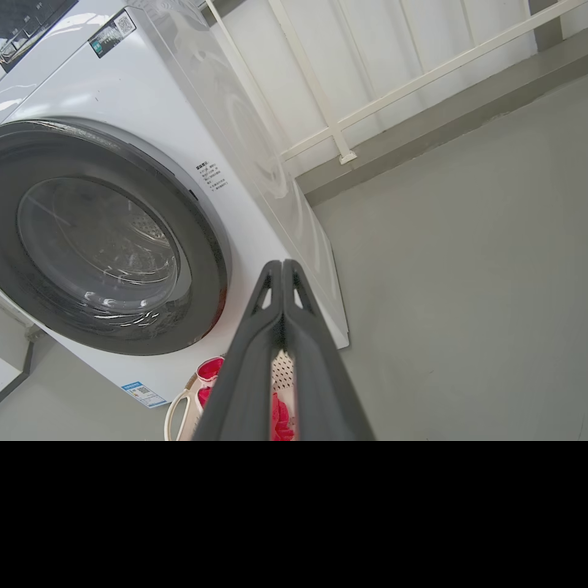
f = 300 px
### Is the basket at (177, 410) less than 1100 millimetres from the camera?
yes

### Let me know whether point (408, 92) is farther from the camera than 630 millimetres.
yes

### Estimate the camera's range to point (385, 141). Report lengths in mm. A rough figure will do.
I'd say 1269 millimetres.

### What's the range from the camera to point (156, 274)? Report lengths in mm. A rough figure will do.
602 millimetres from the camera.

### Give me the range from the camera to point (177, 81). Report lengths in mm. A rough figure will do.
Roughly 393 millimetres from the viewpoint.

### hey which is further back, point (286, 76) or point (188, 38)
The farther one is point (286, 76).

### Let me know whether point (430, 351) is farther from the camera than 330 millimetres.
yes

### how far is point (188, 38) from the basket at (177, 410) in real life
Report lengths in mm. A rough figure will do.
~705 millimetres

